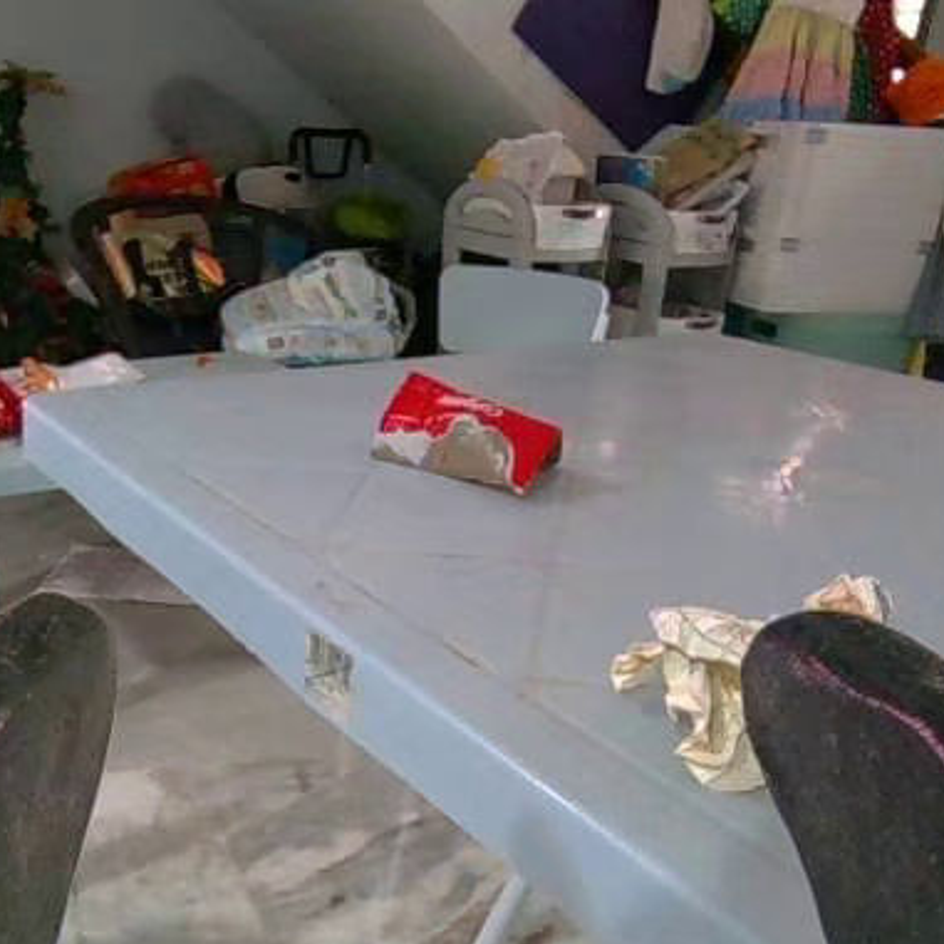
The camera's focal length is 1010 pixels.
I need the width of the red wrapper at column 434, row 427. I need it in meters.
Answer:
approx. 0.047 m
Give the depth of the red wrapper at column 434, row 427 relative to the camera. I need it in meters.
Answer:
approx. 0.577 m
